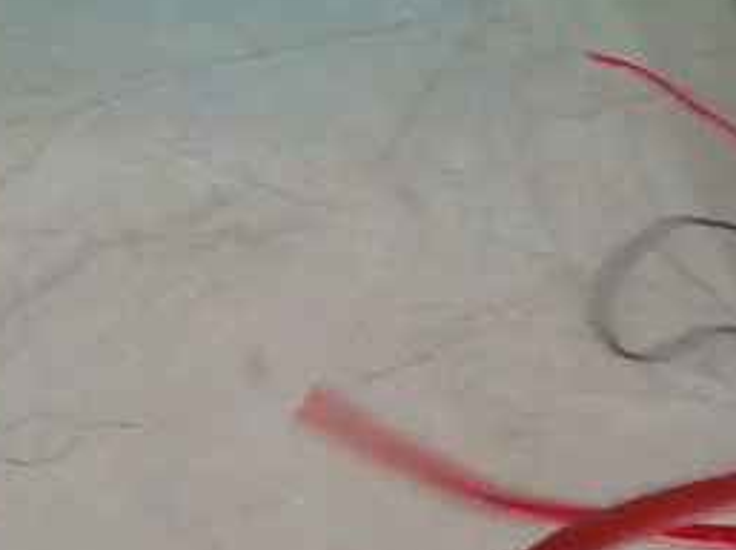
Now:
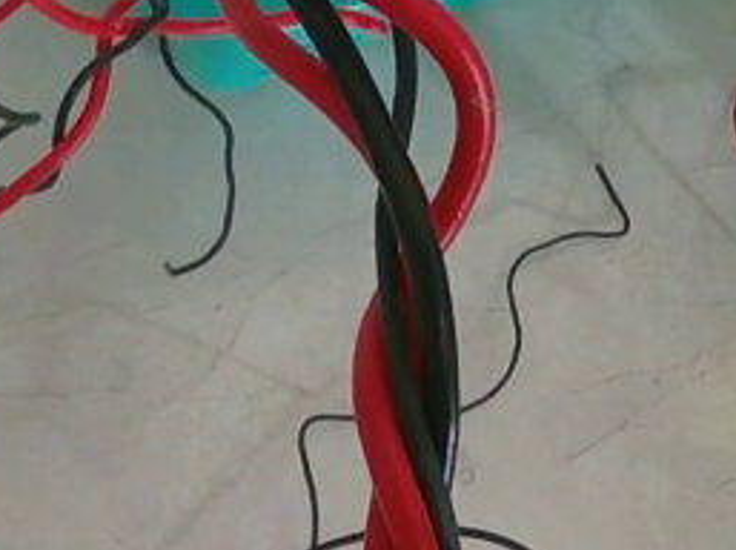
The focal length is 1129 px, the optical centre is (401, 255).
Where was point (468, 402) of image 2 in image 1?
[274, 297]
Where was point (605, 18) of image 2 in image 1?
out of view
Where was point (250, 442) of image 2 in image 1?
[22, 285]
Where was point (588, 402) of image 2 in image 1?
[396, 324]
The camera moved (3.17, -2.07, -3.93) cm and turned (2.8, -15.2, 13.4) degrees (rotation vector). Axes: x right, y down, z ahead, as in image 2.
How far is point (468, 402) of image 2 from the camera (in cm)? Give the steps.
In image 1: (274, 297)
Lens distortion: small
Without the rotation = (274, 297) rotated by (-2.8, 15.2, -13.4) degrees = (593, 346)
Parallax in x = 593 - 468 = 125 px
Pixels from centre = 593 - 401 = 192 px
Depth = (focal length * move right - pixels from centre * move ahead) / parallax = (1129 * 3.17 - 192 * (-3.93)) / 125 = (3578.93 - (-754.56)) / 125 = 4333.49 / 125 = 34.7 cm
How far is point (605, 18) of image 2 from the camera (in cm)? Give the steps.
In image 1: out of view, so can't triangulate
Depth ≈ 41.0 cm
